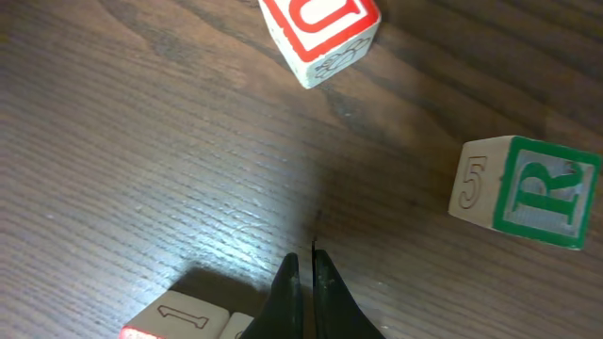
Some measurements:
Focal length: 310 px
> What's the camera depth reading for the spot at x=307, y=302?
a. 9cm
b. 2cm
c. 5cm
a
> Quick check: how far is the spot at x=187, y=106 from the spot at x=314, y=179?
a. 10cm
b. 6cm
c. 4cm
b
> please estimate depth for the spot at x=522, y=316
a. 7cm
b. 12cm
b
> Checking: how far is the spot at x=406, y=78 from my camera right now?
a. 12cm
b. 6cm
a
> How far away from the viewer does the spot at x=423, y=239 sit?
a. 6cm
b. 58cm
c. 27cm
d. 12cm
d
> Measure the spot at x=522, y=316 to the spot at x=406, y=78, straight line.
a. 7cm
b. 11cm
b
